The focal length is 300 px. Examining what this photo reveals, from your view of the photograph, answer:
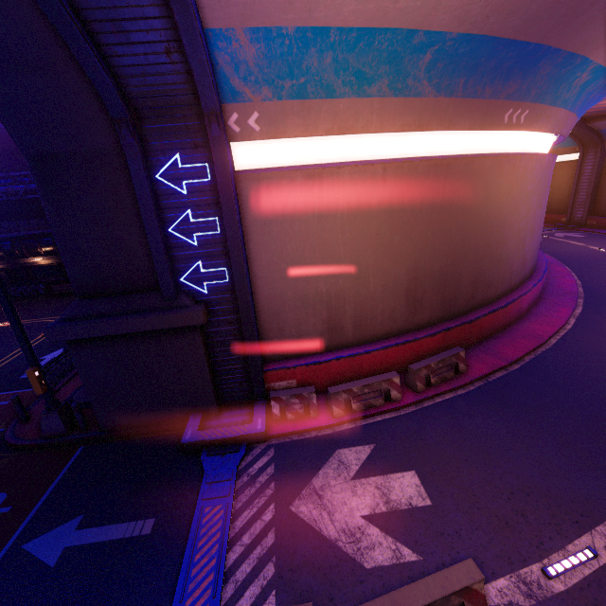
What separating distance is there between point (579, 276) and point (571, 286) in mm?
3211

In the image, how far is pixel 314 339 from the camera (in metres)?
11.0

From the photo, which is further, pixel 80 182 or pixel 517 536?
pixel 80 182

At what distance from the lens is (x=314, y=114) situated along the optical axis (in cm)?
820

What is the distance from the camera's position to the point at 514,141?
1255 centimetres

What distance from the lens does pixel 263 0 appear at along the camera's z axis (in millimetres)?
5906

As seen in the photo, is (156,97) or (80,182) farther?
(80,182)

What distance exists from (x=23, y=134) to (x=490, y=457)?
14.3m

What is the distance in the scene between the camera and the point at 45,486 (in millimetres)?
8461

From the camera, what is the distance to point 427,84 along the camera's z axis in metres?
8.53

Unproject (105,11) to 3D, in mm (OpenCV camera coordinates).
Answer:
(-3609, -5323, 5539)

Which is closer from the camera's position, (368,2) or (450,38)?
(368,2)

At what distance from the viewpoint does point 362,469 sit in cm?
809

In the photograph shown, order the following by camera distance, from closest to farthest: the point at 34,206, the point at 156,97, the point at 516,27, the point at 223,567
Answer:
1. the point at 223,567
2. the point at 156,97
3. the point at 516,27
4. the point at 34,206

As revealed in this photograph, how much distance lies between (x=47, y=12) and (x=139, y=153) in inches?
107

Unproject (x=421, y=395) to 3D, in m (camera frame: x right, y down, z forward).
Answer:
(4.10, 3.18, 10.45)

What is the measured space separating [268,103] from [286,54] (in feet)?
3.68

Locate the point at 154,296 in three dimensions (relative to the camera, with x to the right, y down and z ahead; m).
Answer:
(-4.41, -0.18, 9.02)

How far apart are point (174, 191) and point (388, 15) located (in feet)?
21.3

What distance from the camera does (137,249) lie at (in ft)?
28.5

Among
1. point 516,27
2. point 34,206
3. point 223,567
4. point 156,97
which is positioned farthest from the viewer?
point 34,206

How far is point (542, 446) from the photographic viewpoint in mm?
8258

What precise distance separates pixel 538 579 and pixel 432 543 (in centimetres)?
180
